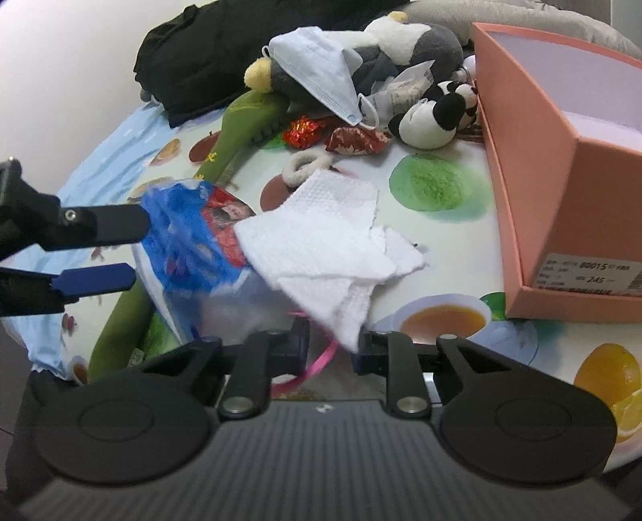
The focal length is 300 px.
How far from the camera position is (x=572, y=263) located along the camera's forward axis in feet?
0.349

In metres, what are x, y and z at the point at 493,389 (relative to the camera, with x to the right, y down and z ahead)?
(0.039, 0.033, 0.056)

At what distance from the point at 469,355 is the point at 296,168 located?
26.5cm

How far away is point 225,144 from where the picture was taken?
323mm

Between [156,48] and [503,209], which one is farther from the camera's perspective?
[156,48]

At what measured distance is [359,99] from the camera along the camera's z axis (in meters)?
0.289

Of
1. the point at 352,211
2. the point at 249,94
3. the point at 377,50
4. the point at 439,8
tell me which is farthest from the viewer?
the point at 439,8

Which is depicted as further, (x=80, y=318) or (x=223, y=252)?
(x=80, y=318)

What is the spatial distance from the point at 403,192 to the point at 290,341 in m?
0.188

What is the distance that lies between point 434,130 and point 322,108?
185 millimetres

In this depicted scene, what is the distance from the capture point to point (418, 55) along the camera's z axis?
323 mm

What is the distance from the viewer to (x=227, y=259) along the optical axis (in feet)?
0.517

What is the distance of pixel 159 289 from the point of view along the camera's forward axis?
0.152m

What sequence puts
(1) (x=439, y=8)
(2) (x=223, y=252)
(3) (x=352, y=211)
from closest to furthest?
(2) (x=223, y=252) < (3) (x=352, y=211) < (1) (x=439, y=8)

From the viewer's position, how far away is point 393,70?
0.344 m

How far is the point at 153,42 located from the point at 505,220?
74.8 cm

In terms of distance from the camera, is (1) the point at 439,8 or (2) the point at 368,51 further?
(1) the point at 439,8

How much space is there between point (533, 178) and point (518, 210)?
0.034 meters

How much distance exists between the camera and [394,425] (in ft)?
0.162

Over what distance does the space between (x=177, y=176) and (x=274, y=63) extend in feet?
0.663

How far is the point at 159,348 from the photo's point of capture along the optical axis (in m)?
0.196

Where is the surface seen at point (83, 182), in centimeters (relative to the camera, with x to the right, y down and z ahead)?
(-55.7, -14.9, 50.4)

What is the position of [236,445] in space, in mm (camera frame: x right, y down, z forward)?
(-16, 36, 43)
